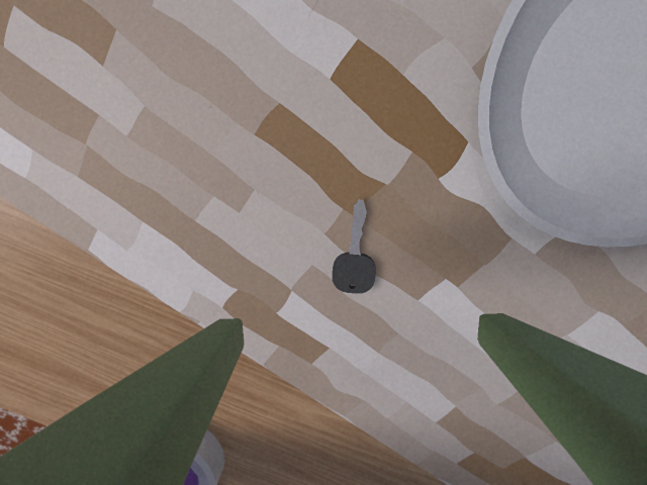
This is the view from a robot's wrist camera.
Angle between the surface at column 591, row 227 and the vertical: 55°
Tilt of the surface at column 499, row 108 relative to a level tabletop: 32°
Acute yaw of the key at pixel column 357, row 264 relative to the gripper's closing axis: 85°
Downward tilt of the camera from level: 68°
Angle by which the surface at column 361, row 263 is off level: 0°
